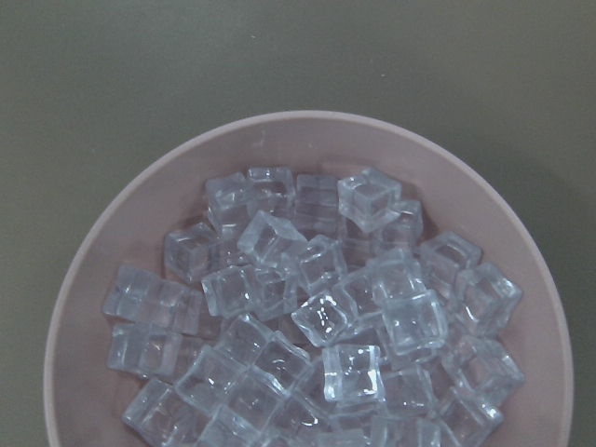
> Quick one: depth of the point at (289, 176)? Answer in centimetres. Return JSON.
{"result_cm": 21.5}
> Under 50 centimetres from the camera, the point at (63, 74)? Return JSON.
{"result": true}
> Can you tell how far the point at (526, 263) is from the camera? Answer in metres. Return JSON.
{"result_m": 0.181}
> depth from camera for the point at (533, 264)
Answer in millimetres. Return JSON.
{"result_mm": 177}
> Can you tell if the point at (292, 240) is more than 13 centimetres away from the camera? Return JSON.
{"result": true}
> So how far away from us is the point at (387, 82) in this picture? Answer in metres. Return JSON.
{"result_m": 0.295}
